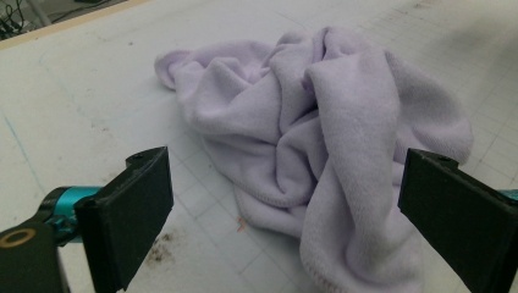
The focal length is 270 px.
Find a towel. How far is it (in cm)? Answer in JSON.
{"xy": [318, 133], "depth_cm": 16.4}
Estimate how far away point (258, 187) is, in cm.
18.8
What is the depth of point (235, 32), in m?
0.339
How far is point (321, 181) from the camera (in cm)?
14.9
